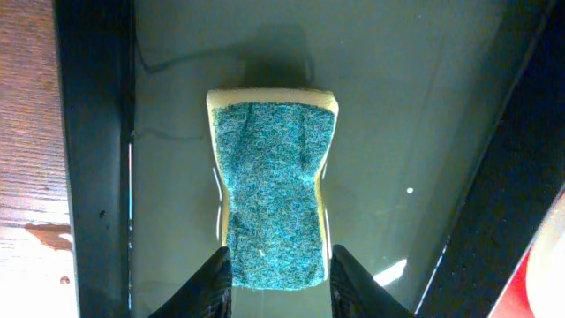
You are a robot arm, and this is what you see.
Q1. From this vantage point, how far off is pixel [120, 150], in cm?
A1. 13 centimeters.

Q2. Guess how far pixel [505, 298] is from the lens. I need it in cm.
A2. 18 centimeters.

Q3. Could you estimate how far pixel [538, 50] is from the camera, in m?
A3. 0.12 meters.

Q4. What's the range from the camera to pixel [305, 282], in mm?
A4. 138 millimeters.

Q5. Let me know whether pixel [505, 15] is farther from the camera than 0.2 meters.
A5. No.

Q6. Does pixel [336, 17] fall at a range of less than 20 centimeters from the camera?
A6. Yes.

